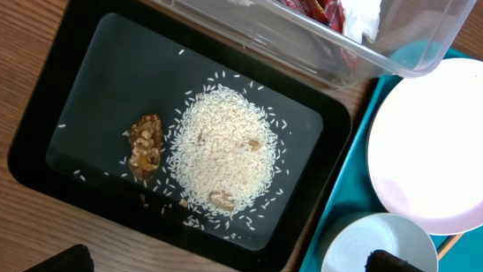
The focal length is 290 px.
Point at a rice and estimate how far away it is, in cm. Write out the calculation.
Pixel: (215, 162)
Edges: (190, 203), (257, 107)
Size in the image = √((257 - 190)² + (203 - 107)²) = 117 px
Physical size ≈ 12.1 cm
Distance from the camera = focal length × physical size / size in the image = 290 × 12.1 / 117 = 30.0 cm
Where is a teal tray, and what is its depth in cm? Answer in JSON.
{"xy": [475, 269], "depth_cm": 34.2}
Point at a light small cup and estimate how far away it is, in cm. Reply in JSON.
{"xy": [364, 233], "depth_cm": 31.6}
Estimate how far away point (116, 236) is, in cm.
30.1
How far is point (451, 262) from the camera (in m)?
0.338
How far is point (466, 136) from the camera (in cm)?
31.7
